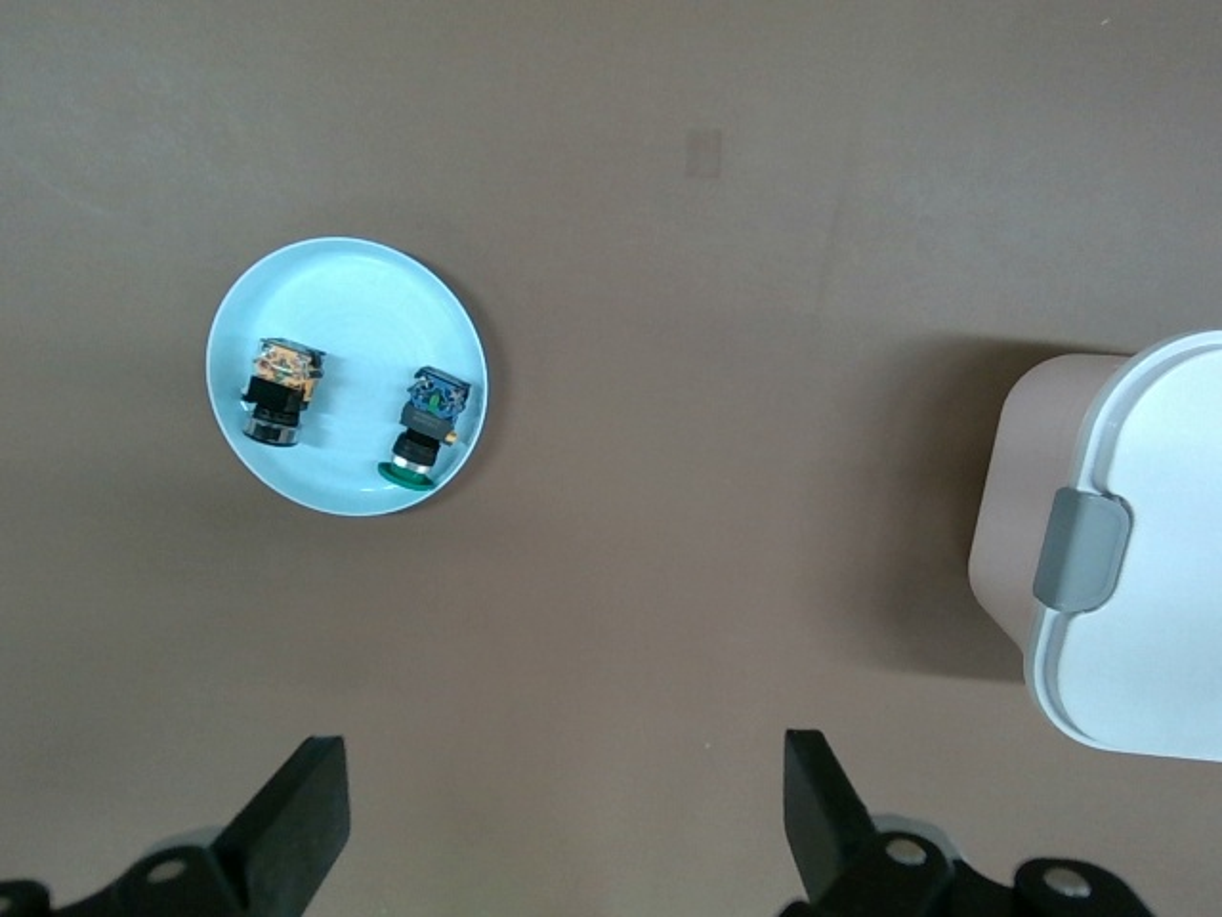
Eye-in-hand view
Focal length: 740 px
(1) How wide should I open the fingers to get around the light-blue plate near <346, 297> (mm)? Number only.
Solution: 185
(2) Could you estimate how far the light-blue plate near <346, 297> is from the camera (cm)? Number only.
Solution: 49.0
